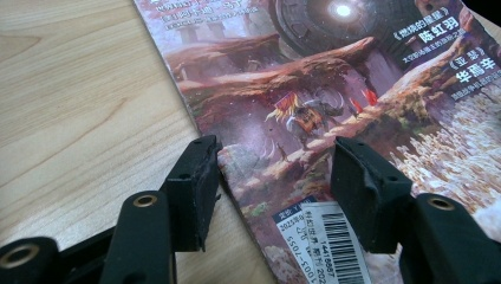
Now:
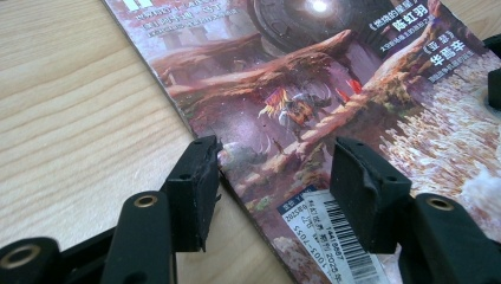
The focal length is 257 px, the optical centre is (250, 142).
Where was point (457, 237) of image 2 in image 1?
on the gripper
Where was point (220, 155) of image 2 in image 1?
moved
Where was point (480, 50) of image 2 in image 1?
out of view
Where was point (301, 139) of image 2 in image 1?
moved
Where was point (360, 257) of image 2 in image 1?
moved
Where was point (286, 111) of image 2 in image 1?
moved
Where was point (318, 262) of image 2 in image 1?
moved
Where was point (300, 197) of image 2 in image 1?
moved
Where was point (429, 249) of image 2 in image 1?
on the gripper
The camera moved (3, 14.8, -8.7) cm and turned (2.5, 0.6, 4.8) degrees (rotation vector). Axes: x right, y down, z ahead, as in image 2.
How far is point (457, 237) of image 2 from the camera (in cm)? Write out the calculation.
In image 1: it moves with the camera, so can't triangulate
Depth by eye ~ 5.5 cm
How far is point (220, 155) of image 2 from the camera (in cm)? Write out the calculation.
In image 1: it moved, so can't triangulate
Depth by eye ~ 9.8 cm
